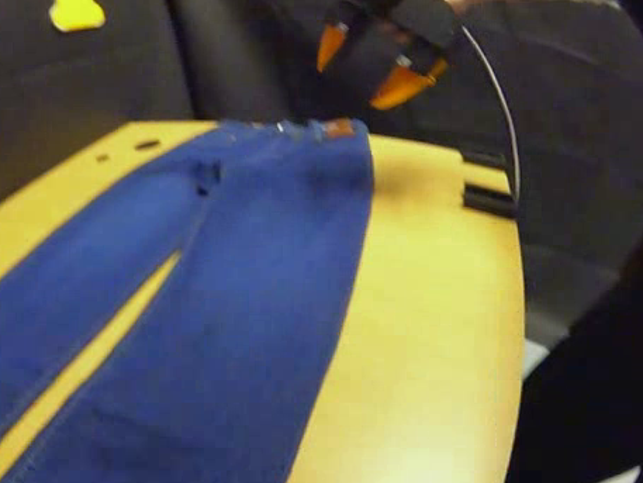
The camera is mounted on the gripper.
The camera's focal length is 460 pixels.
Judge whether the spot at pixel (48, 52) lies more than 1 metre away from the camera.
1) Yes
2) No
2
